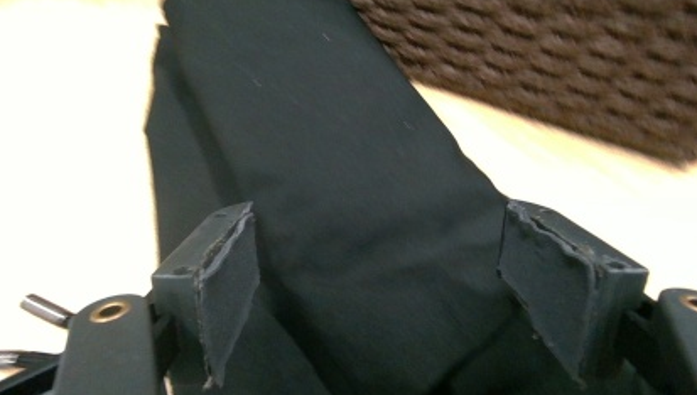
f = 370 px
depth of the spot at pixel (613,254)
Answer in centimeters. Around 7.2 cm.
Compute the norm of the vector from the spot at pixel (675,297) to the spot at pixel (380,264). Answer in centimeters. About 11.0 cm.
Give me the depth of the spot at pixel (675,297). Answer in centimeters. Close to 6.3 cm.
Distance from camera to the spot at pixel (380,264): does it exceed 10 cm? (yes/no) Yes
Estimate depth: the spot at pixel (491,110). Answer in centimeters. Depth: 23.8 cm.
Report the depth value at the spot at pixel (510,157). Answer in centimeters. It's roughly 21.4 cm from the lens.
